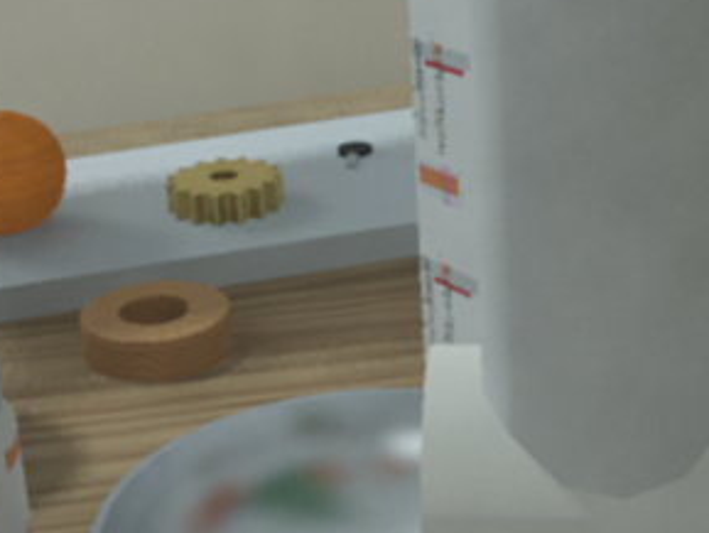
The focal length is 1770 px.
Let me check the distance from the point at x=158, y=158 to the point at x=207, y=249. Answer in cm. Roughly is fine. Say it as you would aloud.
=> fourteen centimetres
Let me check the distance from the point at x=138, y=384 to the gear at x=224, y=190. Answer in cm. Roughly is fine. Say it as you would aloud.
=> fifteen centimetres
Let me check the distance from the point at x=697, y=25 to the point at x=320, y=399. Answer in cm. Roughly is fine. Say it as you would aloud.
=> thirty-four centimetres
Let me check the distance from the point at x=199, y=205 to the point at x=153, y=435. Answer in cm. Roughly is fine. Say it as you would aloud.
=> nineteen centimetres
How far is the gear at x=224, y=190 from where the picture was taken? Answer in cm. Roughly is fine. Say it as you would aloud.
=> eighty-seven centimetres
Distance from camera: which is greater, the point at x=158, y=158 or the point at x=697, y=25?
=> the point at x=158, y=158
